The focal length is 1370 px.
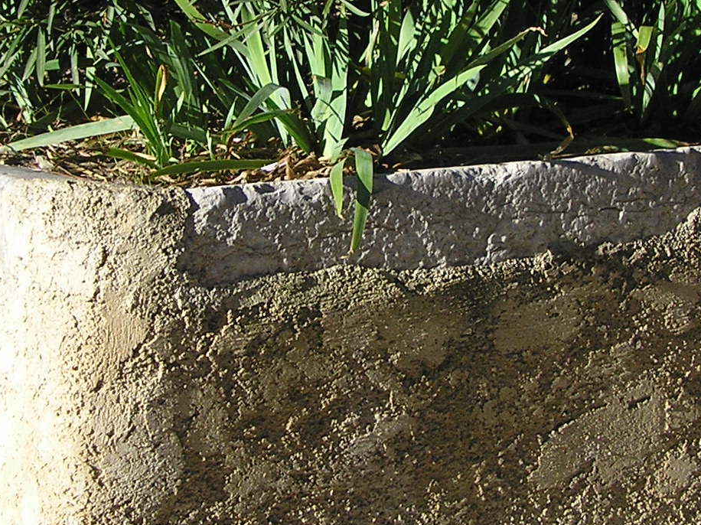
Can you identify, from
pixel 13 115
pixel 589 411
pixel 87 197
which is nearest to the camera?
pixel 87 197

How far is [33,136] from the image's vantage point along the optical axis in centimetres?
369

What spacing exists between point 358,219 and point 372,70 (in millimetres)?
536

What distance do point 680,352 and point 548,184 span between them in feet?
2.10

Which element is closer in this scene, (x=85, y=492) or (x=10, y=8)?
(x=85, y=492)

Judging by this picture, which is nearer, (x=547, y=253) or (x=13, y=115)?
(x=547, y=253)

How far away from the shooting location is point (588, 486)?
345cm

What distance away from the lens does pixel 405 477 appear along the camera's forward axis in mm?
3189

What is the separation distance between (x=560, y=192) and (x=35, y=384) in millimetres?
1272

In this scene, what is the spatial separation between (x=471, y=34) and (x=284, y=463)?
1.19 metres

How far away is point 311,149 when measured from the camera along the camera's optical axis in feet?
10.7

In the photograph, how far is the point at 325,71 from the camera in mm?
3307

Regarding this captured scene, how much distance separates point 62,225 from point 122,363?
307mm

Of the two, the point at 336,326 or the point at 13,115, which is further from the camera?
the point at 13,115

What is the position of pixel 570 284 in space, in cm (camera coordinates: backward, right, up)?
(-331, 54, -5)

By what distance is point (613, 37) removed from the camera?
3786 millimetres

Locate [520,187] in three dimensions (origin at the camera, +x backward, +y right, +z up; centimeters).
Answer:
(-320, 40, 18)

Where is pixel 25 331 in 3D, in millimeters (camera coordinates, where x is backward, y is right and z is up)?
(-2978, -685, -143)

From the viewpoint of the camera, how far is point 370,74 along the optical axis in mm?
3365

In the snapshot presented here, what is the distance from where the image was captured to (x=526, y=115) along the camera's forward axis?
3870 mm

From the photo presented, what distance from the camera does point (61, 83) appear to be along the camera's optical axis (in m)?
3.74

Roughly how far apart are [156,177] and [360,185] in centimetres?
47

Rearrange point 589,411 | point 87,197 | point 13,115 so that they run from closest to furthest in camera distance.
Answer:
point 87,197, point 589,411, point 13,115
